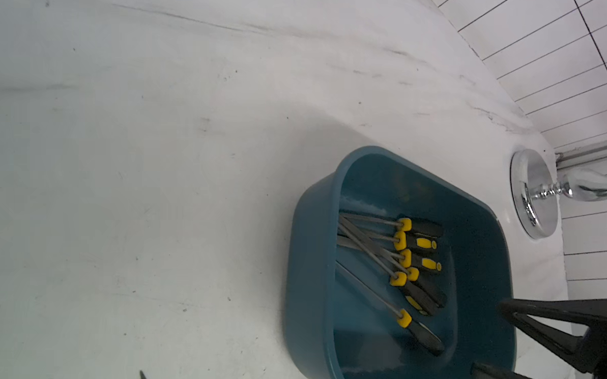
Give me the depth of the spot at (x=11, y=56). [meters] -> 0.182
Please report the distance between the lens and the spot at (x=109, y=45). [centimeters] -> 21.2
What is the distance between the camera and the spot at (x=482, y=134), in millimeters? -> 522
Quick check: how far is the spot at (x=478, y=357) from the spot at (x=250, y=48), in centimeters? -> 33.5
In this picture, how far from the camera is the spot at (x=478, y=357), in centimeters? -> 31.7
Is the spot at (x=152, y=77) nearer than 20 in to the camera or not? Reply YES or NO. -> YES
